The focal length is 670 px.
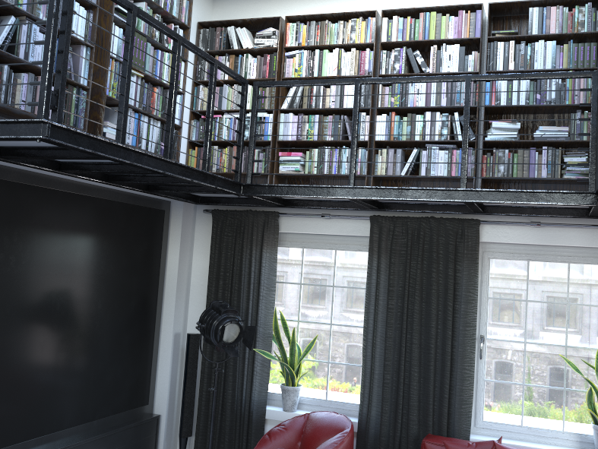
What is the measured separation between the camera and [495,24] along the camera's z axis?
567 cm

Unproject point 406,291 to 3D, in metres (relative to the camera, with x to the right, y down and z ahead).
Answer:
(0.91, 0.56, 5.64)

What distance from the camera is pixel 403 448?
559 cm

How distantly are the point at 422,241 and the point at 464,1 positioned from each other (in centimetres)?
214

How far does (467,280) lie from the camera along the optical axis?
5.47 meters

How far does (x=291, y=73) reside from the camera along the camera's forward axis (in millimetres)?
6039

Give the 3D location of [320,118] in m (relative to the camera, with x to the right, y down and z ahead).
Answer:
(0.19, -0.93, 5.90)

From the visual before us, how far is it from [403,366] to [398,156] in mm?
1749

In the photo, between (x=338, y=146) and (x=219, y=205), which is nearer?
(x=338, y=146)

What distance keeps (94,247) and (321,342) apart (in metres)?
2.17

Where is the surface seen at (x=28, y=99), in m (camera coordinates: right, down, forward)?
(-1.63, -0.75, 4.11)

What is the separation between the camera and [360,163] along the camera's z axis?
574cm

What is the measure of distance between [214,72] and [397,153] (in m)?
1.69

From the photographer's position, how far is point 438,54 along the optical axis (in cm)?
556

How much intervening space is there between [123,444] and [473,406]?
2.94m

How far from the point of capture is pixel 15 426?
184 inches

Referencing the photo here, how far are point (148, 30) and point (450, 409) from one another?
386 centimetres

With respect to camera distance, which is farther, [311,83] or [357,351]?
[357,351]

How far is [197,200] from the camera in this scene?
21.2 ft

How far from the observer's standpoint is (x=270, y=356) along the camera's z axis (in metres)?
5.91

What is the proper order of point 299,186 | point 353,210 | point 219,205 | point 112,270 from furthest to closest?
1. point 219,205
2. point 353,210
3. point 112,270
4. point 299,186

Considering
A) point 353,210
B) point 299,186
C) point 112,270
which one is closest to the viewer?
point 299,186

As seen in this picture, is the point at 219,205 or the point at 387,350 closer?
the point at 387,350
